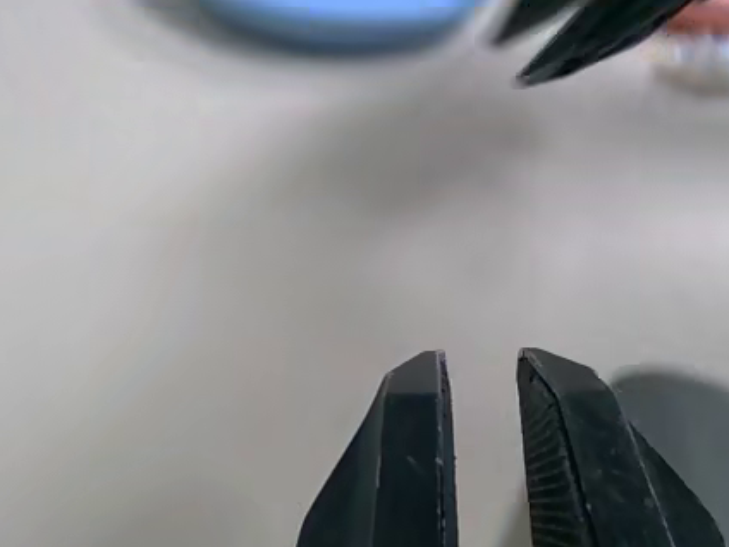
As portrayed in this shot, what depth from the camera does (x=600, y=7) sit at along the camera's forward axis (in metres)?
0.211

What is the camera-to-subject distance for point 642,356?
0.212 meters

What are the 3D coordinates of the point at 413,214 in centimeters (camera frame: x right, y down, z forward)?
(1.9, -2.2, 25.7)

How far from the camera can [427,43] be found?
1.155ft

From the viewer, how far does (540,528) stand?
7.6cm

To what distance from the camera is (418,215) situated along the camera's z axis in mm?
256

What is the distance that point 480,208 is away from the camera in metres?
0.261

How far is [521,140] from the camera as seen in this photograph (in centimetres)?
29.5

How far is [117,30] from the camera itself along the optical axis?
341 mm

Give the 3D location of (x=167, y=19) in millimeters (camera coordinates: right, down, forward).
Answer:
(-97, -126, 350)

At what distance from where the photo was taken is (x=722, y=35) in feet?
1.192

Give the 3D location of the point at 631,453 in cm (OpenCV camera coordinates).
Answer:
(2.8, 1.9, 6.7)
